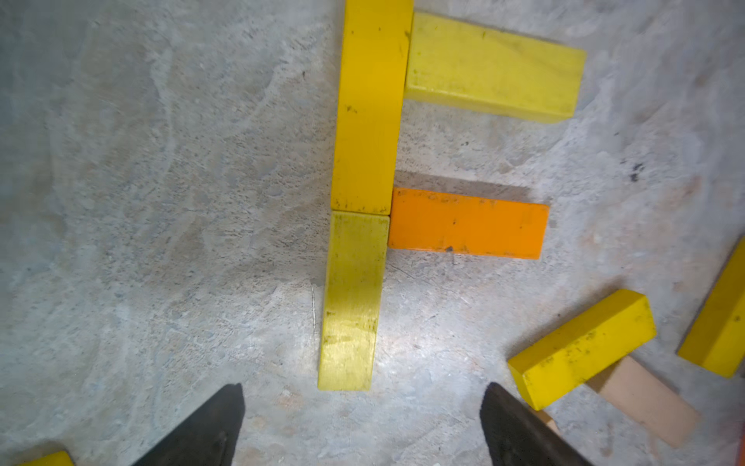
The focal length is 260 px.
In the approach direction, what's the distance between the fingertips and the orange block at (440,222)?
about 6 centimetres
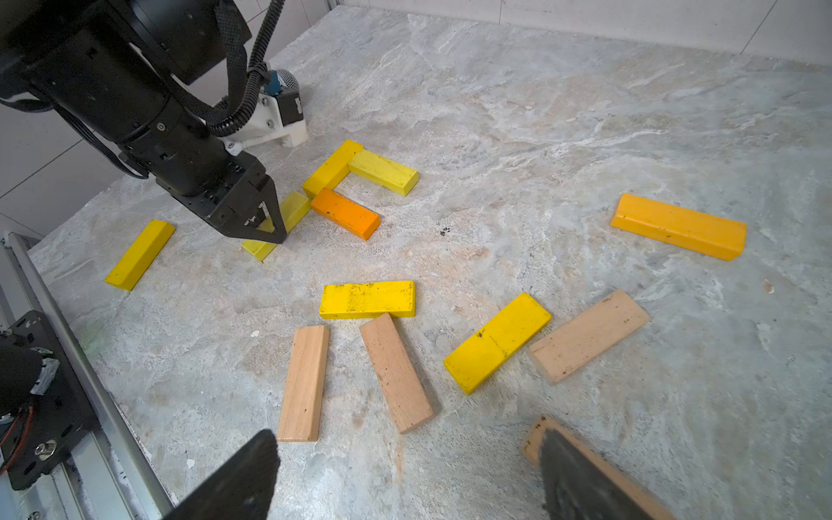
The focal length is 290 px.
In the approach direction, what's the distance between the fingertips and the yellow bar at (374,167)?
about 32 centimetres
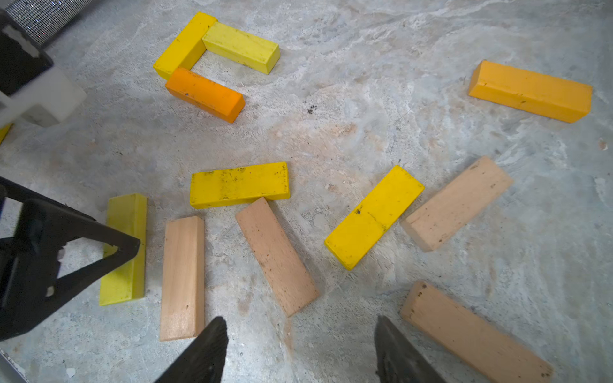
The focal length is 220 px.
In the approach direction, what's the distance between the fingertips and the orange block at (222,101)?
about 18 centimetres
